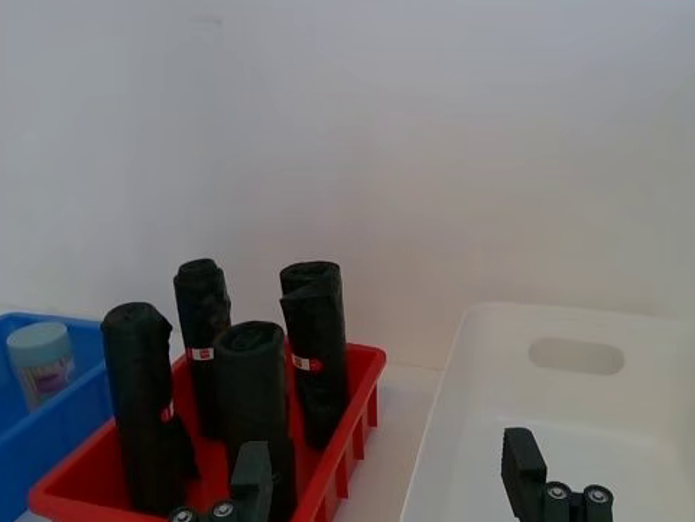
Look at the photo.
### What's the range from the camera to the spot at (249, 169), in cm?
Depth: 59.9 centimetres.

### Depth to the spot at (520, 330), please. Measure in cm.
Estimated at 48.7 centimetres.

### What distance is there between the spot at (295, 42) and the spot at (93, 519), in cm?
Estimated: 42.1 centimetres.

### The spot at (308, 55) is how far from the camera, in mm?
About 537 millimetres.

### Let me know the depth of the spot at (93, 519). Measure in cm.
Its depth is about 33.8 centimetres.

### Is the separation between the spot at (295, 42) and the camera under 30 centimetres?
no

